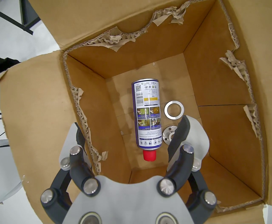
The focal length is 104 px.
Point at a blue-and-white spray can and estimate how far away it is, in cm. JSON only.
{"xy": [147, 114], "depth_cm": 23.2}
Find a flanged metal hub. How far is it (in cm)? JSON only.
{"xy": [169, 133], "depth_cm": 27.9}
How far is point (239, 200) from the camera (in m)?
0.134
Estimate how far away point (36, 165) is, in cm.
14.6
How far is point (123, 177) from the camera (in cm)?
24.6
